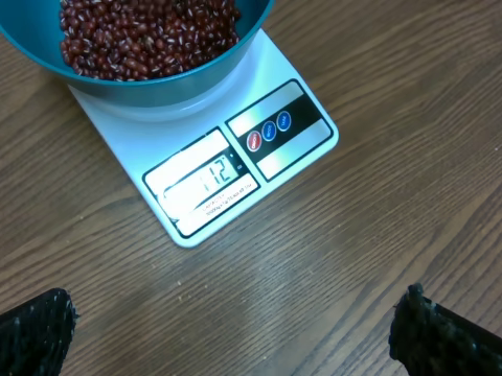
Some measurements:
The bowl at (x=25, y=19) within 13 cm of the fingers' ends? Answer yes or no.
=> no
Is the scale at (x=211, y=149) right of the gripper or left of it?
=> left
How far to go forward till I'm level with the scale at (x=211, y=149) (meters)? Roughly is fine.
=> about 0.17 m
